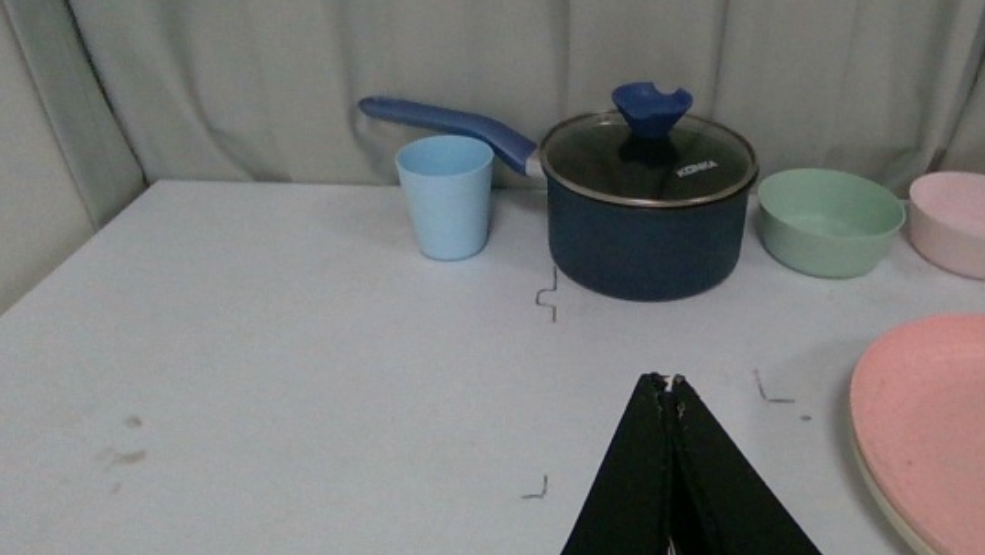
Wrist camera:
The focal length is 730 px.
(1) Looking at the light-blue cup at (442, 189), how wide is it?
Solution: 6.4 cm
(2) what length is the light-blue cup at (442, 189)
Solution: 10.2 cm
(3) Verify: width of the green bowl at (841, 242) > 15 cm? Reply YES or NO.
Solution: NO
(4) I'd like to know the distance between the light-blue cup at (442, 189) and the green bowl at (841, 242).
Solution: 30.9 cm
